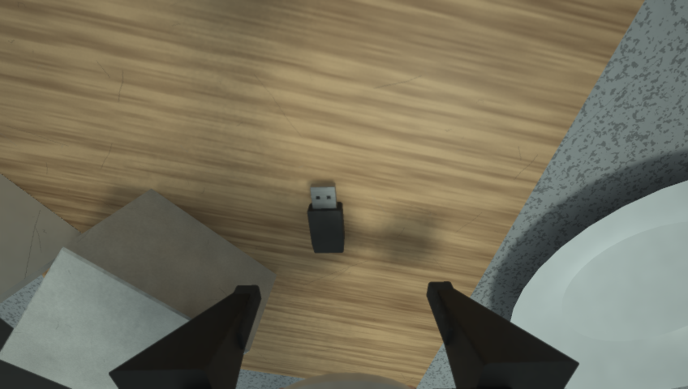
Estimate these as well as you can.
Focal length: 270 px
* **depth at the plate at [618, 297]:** 0.157 metres
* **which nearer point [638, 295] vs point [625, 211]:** Point [625, 211]
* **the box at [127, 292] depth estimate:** 0.105 metres
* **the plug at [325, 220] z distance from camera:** 0.133 metres
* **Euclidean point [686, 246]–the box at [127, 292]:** 0.267 metres
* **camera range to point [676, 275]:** 0.148 metres
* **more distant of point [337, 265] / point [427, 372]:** Point [427, 372]
